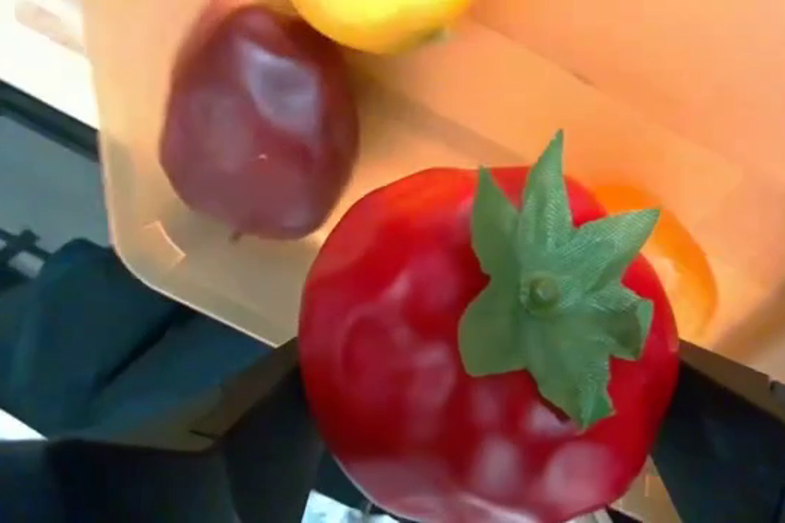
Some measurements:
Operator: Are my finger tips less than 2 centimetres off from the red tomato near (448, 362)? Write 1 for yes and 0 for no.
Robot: 0
